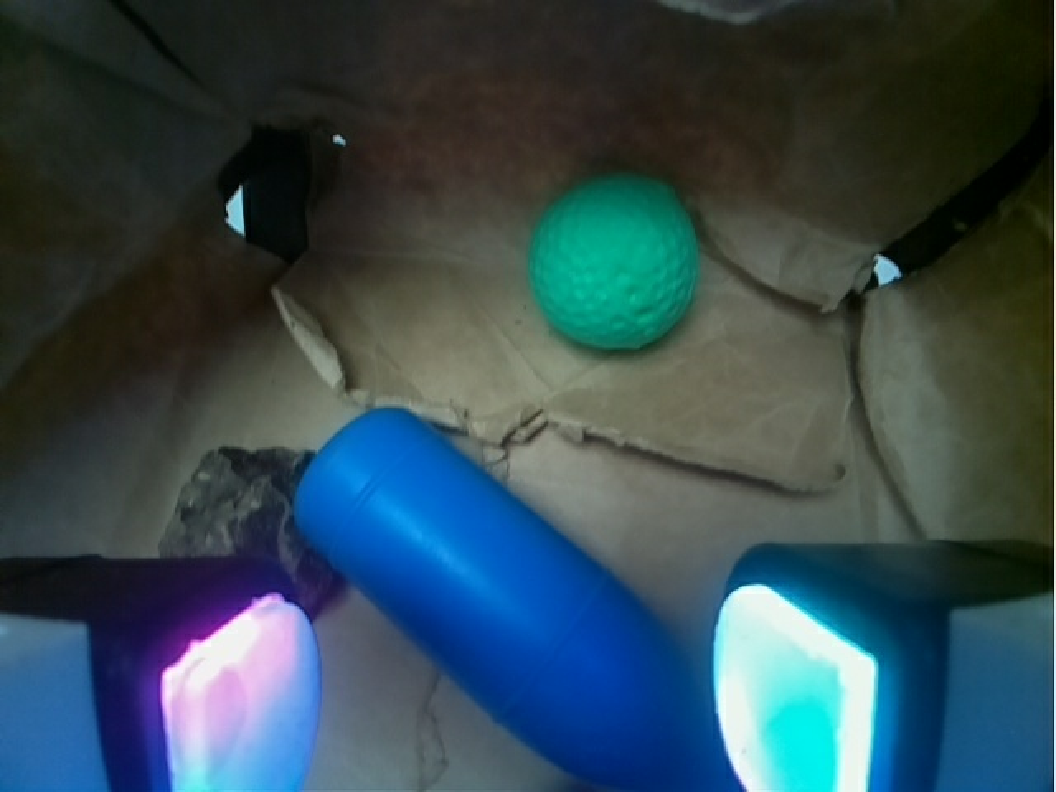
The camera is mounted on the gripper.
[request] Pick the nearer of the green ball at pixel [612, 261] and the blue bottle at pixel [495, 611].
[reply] blue bottle
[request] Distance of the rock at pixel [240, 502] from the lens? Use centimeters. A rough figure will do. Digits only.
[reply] 10
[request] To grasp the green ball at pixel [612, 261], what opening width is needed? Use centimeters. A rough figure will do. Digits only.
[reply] 4
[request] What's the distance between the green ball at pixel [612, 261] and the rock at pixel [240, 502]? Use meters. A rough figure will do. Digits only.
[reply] 0.09
